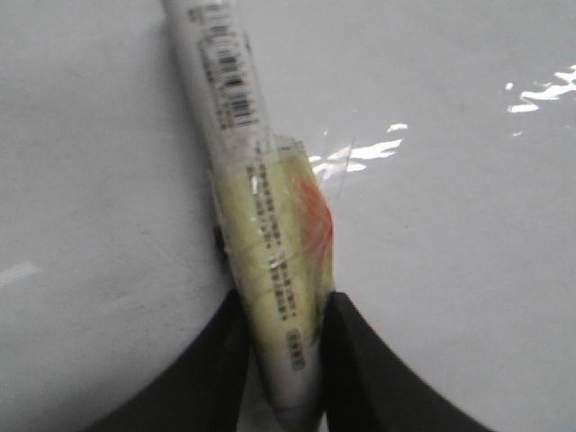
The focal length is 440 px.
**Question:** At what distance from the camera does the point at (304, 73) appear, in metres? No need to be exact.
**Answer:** 0.12 m.

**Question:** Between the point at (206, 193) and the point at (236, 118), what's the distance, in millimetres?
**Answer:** 33 mm.

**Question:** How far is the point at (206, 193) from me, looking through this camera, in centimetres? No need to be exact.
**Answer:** 12 cm.

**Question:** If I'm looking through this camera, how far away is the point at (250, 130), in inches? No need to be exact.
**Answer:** 4 in.

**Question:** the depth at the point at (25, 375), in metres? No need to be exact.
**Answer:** 0.12 m.

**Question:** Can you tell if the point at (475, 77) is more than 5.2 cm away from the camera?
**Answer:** Yes.

